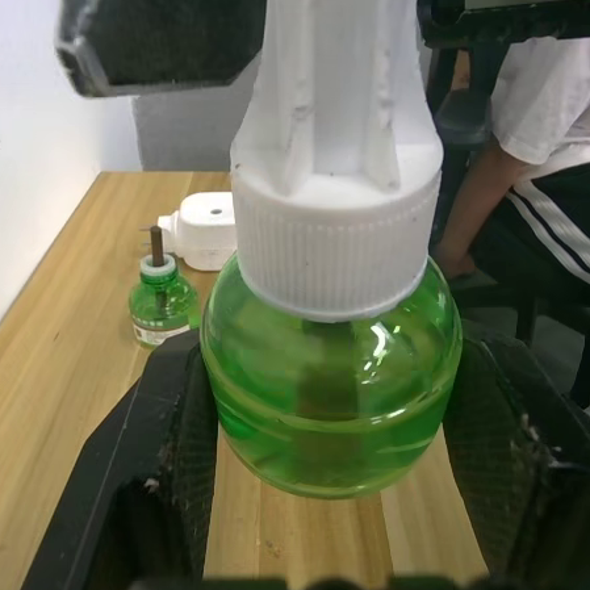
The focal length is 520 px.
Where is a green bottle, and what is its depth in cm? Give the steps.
Pixel: (330, 409)
Edge pixels: (209, 375), (452, 381)
Size in pixels = √((452 − 209)² + (381 − 375)²) = 243 px
Actual size ≈ 3.6 cm
Distance = focal length × actual size ÷ size in pixels = 520 × 3.6 ÷ 243 = 7.7 cm
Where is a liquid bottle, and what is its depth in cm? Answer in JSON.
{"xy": [330, 334], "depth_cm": 6.7}
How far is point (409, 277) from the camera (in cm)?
6.5
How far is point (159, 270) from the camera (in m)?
0.33
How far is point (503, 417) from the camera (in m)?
0.07
